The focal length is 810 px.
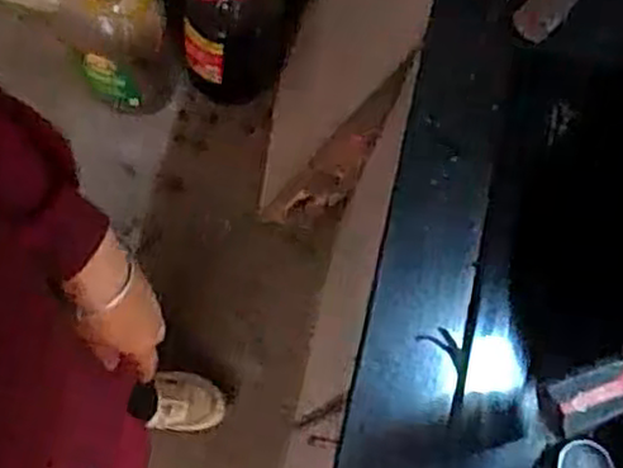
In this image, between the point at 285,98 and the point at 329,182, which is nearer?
the point at 329,182

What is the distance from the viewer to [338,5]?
1269 millimetres

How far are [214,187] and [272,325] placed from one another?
0.266 metres

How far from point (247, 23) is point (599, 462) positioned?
3.224 feet

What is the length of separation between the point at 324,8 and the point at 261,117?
21.9 centimetres

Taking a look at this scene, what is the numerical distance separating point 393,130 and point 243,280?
38.3cm

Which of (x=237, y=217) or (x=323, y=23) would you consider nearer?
(x=323, y=23)

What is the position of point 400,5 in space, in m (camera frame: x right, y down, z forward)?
(0.130, -0.337, 1.227)

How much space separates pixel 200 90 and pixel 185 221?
23.4 cm

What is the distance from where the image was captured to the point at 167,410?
4.032 feet

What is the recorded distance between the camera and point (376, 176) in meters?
1.358

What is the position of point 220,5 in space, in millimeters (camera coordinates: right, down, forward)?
(-140, -350, 1243)

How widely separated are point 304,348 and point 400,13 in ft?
1.886

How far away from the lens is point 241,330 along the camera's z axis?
56.64 inches

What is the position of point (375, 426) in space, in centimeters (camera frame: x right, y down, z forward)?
(4.6, 14.2, 60.7)

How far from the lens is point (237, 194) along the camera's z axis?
1435 millimetres

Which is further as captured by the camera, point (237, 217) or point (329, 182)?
point (237, 217)

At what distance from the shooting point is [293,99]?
1370mm

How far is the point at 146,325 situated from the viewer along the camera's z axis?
1.867 ft

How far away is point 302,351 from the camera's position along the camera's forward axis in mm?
1415

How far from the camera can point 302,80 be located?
4.441 feet
